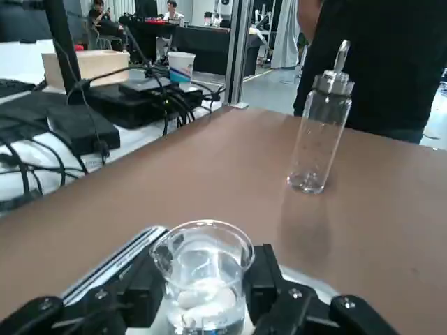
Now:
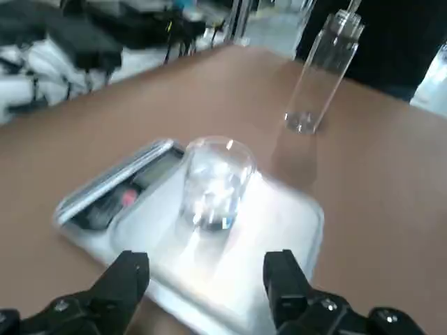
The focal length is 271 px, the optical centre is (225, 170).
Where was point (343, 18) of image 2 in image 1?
[331, 77]
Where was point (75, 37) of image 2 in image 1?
[73, 124]
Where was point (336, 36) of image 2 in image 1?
[328, 94]
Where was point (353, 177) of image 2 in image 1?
[373, 241]
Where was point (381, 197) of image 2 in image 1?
[411, 262]
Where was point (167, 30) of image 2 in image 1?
[164, 105]
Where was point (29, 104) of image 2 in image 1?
[23, 196]
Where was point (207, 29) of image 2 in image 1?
[205, 97]
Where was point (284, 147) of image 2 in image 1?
[291, 213]
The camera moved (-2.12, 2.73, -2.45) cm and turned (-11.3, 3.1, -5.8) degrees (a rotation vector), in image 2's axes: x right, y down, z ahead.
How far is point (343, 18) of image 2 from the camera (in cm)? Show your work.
Same point in image 1: (331, 77)
Lens distortion: small
Without the rotation = (331, 77) rotated by (11.3, -3.1, 5.8) degrees = (335, 27)
Parallax in y = 27 - 18 = 9 px, too small to triangulate
Depth by eye ≈ 34.6 cm
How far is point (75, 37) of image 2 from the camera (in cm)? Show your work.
Same point in image 1: (73, 124)
Lens distortion: small
Without the rotation = (73, 124) rotated by (11.3, -3.1, 5.8) degrees = (52, 46)
Parallax in x = 52 - 75 = -23 px
Pixels from centre = 52 - 225 = -173 px
Depth = (focal length * move right - pixels from centre * move ahead) / parallax = (271 * (-2.12) - (-173) * (-2.45)) / (-23) = (-574.52 - 423.85) / (-23) = -998.37 / (-23) = 43.4 cm
